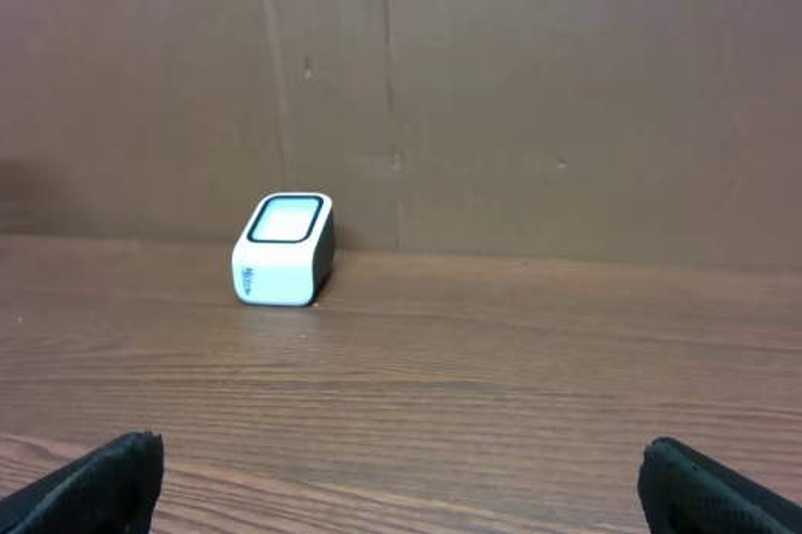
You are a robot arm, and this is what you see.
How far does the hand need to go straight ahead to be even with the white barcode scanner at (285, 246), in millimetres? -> 409
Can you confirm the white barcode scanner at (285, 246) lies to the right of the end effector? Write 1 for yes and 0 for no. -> 0
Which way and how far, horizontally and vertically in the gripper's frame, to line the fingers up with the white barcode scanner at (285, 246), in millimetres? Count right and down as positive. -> (-123, 115)
